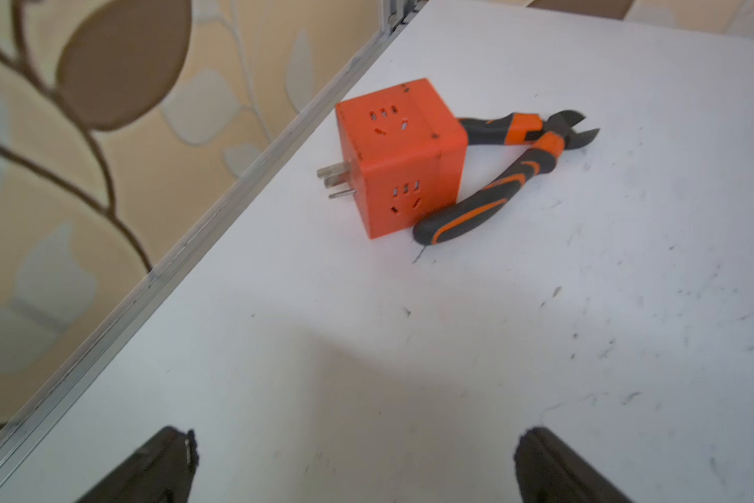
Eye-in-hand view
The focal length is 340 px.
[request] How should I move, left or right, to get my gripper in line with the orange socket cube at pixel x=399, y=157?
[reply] Right.
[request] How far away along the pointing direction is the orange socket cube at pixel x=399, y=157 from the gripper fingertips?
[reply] About 116 millimeters.
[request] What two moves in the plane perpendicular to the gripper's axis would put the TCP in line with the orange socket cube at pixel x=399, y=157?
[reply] 23 millimeters to the right, then 48 millimeters up.
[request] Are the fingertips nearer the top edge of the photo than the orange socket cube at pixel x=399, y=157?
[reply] No.
